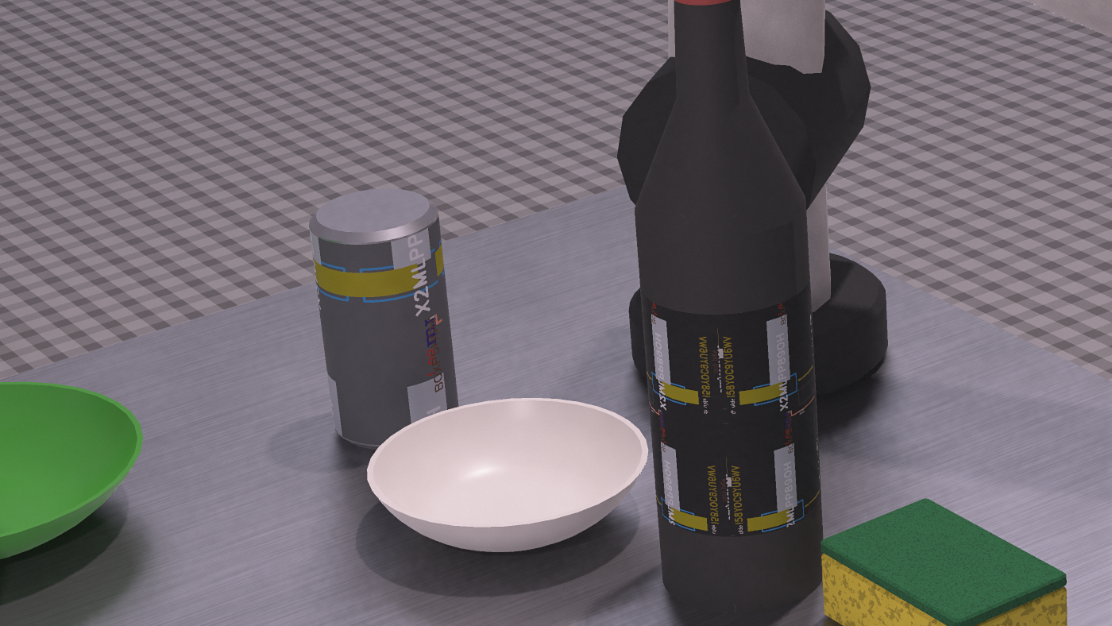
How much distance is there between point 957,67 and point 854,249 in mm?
587

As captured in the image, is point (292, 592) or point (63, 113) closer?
point (292, 592)

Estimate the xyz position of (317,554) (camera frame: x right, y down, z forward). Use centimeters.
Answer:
(-11.6, 11.7, 147.3)

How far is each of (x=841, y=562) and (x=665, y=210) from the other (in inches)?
6.99

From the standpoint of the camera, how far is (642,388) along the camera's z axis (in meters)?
1.614

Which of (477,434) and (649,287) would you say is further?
(477,434)

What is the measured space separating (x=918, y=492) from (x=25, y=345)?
1970 millimetres

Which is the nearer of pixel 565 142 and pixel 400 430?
pixel 400 430

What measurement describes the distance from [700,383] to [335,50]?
282.7 centimetres

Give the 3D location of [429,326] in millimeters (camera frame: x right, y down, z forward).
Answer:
(-64, 7, 1549)

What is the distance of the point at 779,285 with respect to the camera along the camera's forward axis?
4.363 feet

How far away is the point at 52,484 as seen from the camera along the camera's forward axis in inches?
61.32

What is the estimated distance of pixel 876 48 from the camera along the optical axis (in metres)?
3.953

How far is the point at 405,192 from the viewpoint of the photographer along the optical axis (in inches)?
61.66

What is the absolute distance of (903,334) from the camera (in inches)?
64.90

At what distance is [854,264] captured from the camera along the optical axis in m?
1.652

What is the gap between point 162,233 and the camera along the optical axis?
11.694ft
